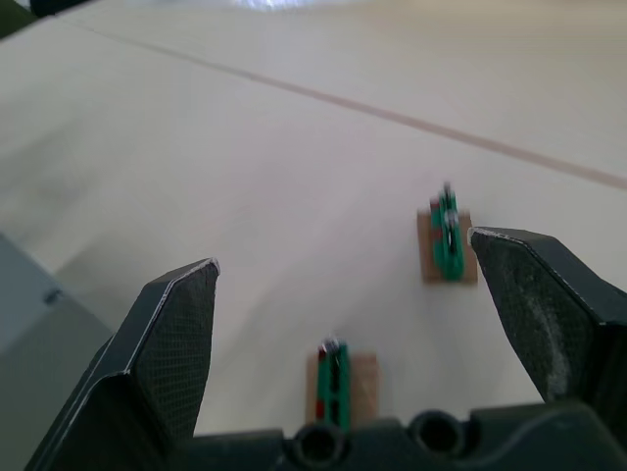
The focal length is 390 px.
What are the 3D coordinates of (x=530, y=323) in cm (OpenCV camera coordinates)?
(4.3, 1.8, 7.6)

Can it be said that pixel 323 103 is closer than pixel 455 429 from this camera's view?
No

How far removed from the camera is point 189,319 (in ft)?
0.269

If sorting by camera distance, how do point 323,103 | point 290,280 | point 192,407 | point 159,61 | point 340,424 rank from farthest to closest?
point 159,61
point 323,103
point 290,280
point 340,424
point 192,407

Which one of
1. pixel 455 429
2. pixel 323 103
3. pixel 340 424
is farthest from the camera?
pixel 323 103

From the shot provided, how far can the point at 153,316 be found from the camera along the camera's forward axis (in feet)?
0.227

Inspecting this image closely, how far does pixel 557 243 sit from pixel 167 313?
78 mm

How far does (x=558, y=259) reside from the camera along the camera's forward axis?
0.236 ft

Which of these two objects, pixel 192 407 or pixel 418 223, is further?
pixel 418 223

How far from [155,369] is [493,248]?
0.257ft

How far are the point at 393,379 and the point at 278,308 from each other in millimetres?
59

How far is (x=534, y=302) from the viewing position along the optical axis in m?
0.074

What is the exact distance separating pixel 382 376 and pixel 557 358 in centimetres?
9.3

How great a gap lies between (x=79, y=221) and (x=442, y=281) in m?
0.211

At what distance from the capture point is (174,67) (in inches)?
14.28

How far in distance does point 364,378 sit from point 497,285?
0.257 ft

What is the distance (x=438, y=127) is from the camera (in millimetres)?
268

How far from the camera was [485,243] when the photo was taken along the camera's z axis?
0.320 ft

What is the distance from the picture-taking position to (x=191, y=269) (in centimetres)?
8.9

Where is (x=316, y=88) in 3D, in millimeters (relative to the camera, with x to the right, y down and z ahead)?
(3, -118, 315)

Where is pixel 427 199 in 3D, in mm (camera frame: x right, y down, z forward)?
(65, -19, 217)

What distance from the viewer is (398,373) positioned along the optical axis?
5.98 inches

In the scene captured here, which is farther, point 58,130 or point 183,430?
point 58,130
